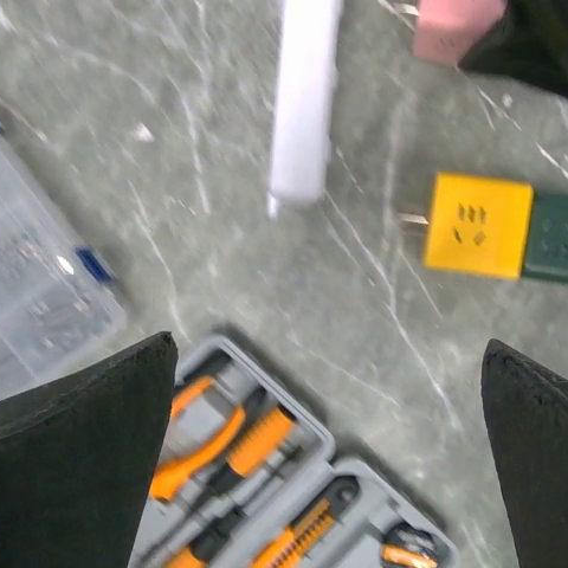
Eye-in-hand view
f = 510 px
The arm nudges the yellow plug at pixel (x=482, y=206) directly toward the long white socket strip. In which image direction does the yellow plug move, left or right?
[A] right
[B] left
B

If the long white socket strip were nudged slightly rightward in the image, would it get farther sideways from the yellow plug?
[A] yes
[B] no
B

